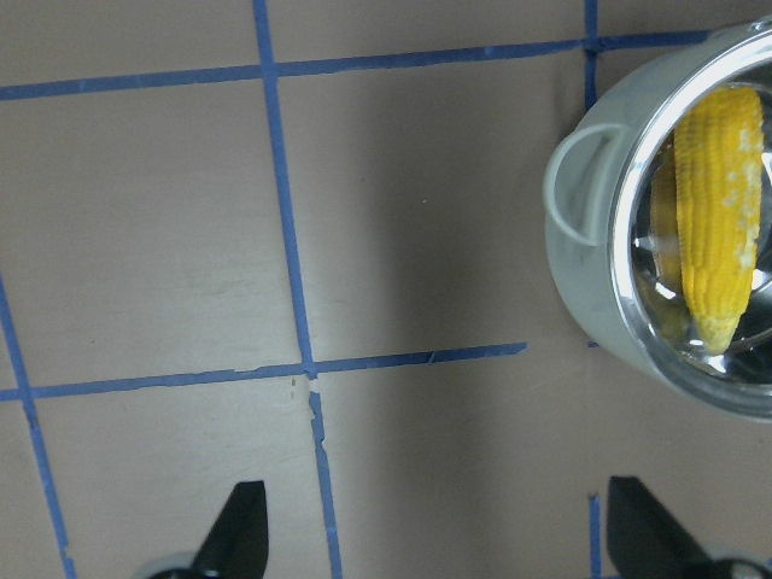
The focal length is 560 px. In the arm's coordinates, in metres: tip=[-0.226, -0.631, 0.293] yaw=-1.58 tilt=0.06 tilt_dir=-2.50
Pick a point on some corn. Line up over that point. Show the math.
Corn: pixel (719, 139)
Spot straight below the gripper: (393, 302)
Error right in the picture ≈ 0.206 m
Error up in the picture ≈ 0.117 m
Picture right, in the arm's axes = (cos(yaw), sin(yaw)) = (cos(-1.58), sin(-1.58)) = (-0.009, -1.000)
Picture up, in the arm's axes = (-sin(yaw), cos(yaw)) = (1.000, -0.009)
Move = error right × picture right + error up × picture up = 0.206 × (-0.009, -1.000) + 0.117 × (1.000, -0.009) = (0.115, -0.207) m
Goal = tip + move = (-0.226, -0.631) + (0.115, -0.207) = (-0.111, -0.838) m
Distance to move = √(0.115² + (-0.207)²) = 0.237 m
Already lined up (within 0.02 m)? 0.237 ≥ 0.02, so no
